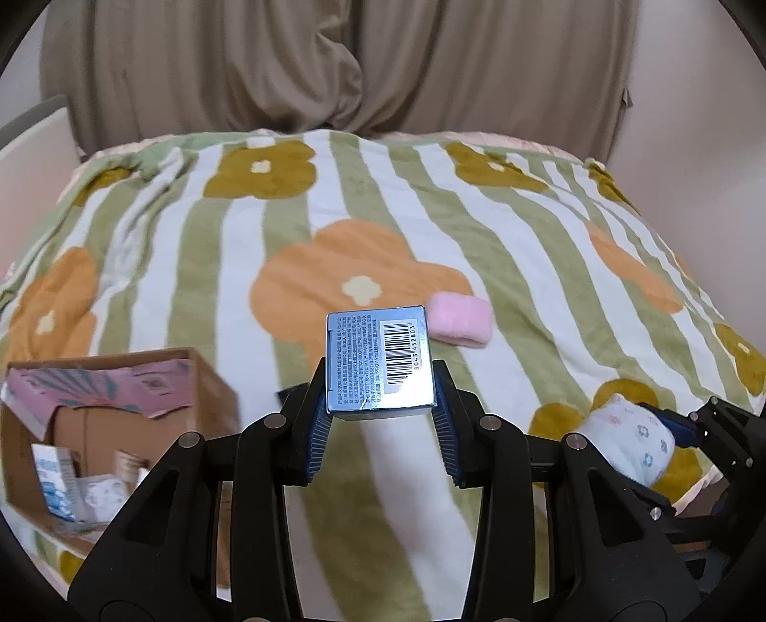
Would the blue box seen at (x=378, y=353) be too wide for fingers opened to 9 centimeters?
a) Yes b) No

b

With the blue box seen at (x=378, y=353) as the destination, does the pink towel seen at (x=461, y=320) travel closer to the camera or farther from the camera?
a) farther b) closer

b

